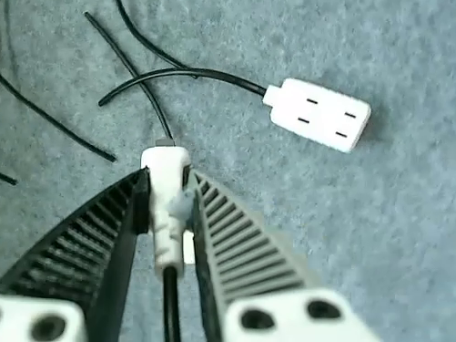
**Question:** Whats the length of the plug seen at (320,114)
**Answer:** 5.5 centimeters.

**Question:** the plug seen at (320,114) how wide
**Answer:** 2.9 centimeters.

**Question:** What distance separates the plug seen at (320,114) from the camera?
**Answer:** 22.4 centimeters.

